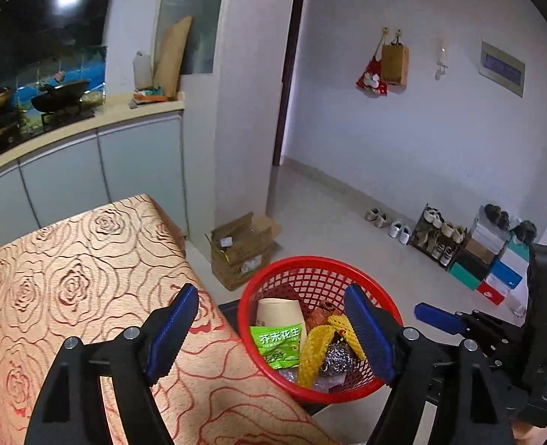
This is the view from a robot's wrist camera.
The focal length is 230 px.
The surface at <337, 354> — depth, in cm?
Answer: 23.9 cm
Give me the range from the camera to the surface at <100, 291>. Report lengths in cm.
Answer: 21.3 cm
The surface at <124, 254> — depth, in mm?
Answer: 270 mm
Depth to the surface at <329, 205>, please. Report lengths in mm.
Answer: 1836 mm
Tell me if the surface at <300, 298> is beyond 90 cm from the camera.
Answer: No
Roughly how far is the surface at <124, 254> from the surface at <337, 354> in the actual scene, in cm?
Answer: 30.9 cm
